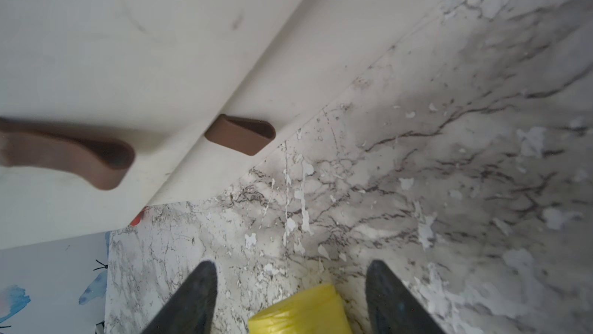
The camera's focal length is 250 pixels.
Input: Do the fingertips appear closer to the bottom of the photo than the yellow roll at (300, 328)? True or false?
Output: false
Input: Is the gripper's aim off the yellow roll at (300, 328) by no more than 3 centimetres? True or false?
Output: false
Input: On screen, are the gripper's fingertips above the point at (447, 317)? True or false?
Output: true
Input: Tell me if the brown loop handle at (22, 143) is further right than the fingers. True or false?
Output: false
